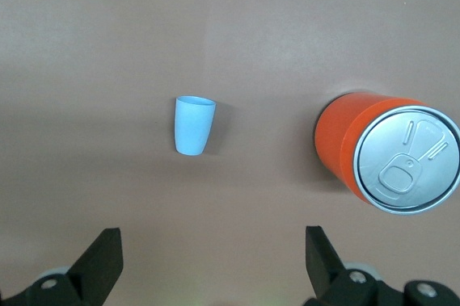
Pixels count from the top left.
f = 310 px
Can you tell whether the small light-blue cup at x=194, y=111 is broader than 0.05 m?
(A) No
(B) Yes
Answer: B
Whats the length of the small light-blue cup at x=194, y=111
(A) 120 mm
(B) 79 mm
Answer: A
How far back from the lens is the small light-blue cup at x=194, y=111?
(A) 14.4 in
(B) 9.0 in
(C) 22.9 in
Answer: C
